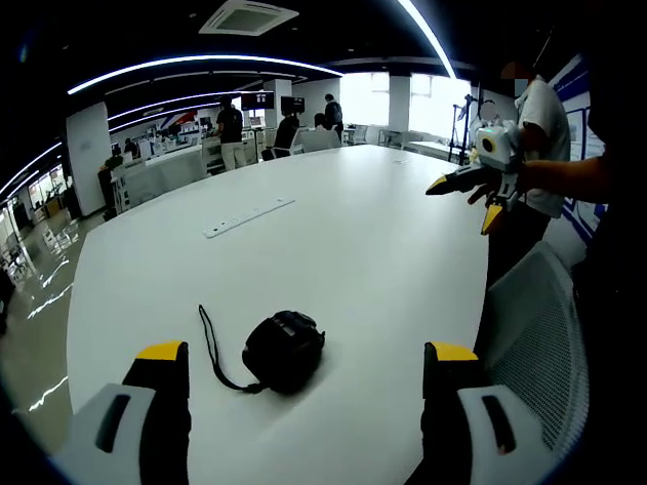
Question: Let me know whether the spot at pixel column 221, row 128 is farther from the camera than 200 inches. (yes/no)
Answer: no

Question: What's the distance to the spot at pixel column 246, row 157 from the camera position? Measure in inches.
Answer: approx. 123.9 inches

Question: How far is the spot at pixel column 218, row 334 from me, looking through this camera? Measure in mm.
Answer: approx. 262 millimetres

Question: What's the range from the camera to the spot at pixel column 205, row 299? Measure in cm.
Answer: approx. 31.5 centimetres

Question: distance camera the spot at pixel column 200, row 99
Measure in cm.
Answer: approx. 468.8 centimetres

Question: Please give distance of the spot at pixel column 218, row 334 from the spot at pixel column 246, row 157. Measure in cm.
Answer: approx. 343.2 centimetres

